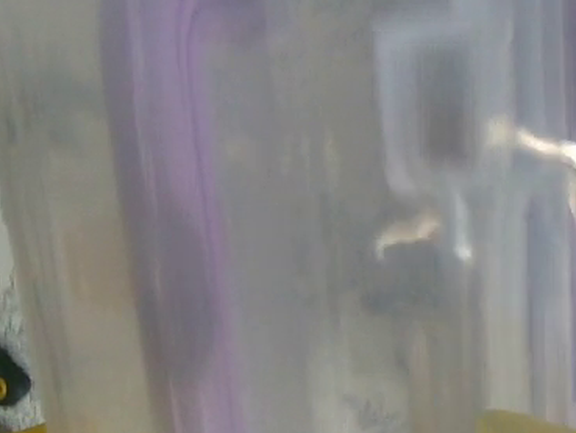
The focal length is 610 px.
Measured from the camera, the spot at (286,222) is 25.5 centimetres away.
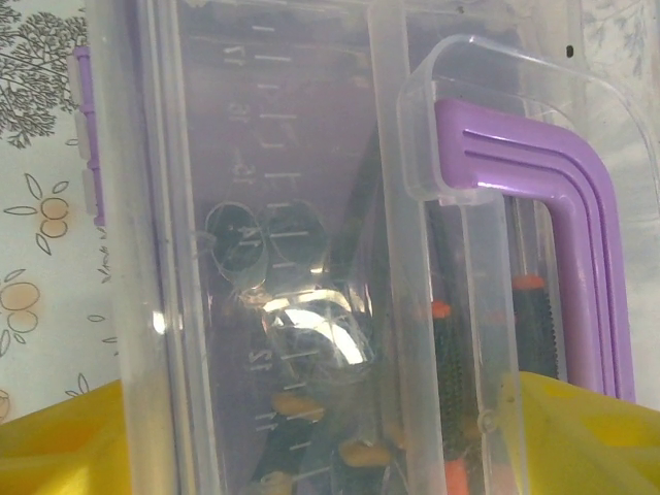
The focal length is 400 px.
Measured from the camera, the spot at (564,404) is 7.5 centimetres away.
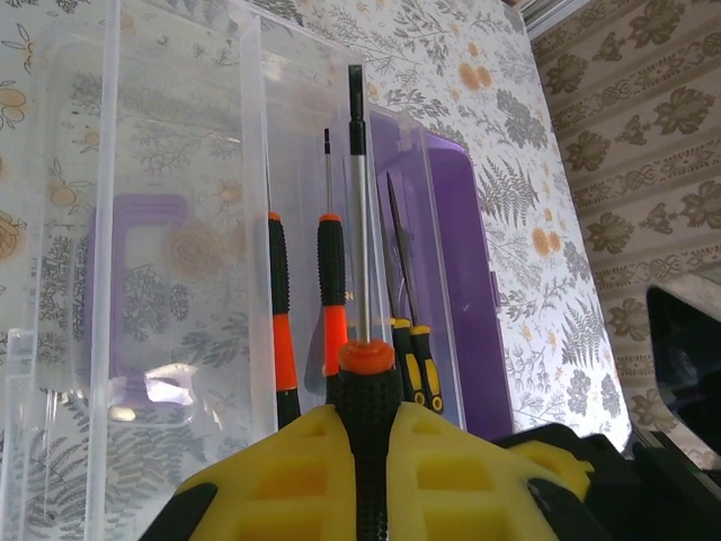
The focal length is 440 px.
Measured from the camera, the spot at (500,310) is 49.9 centimetres away.
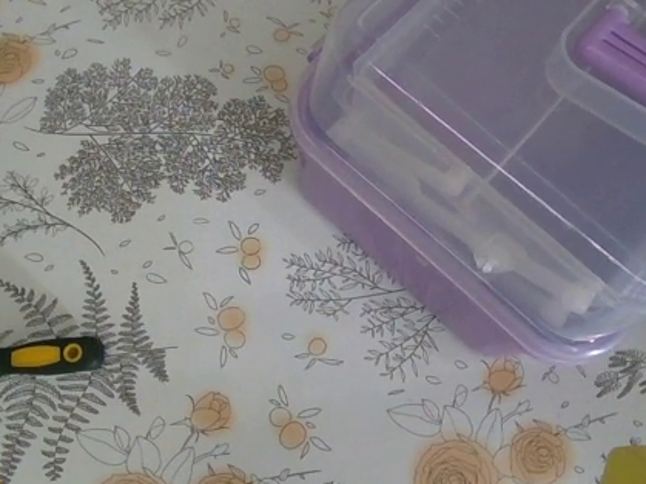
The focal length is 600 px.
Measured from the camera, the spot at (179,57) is 32.0 centimetres away.
